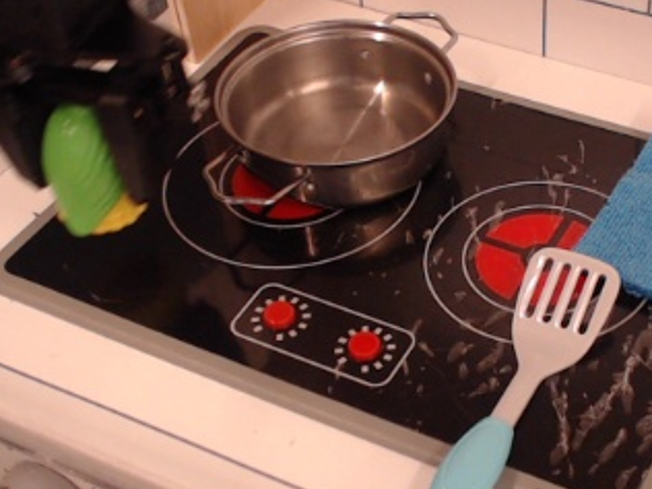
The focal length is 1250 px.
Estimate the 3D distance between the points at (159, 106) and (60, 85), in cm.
3.7
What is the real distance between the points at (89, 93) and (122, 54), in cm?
3.1
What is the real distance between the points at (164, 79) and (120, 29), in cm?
2.2
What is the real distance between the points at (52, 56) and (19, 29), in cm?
1.3
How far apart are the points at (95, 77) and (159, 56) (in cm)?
3.7
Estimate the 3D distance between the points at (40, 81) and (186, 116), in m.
0.055
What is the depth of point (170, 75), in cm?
42.3
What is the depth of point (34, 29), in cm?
41.1
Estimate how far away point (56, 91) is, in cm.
44.0
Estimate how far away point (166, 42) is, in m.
0.417
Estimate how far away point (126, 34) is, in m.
0.421
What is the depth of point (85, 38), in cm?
42.1
